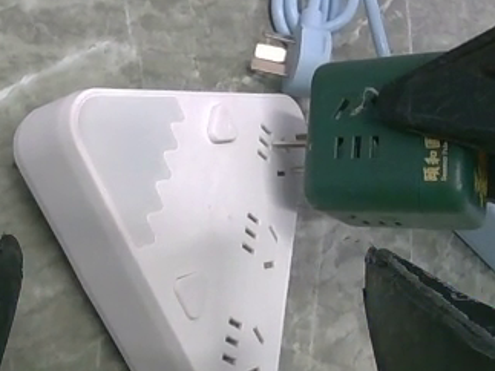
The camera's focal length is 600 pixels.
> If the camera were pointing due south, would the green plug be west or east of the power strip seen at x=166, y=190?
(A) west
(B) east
(A)
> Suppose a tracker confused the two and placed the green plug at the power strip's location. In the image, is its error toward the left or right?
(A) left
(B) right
(A)
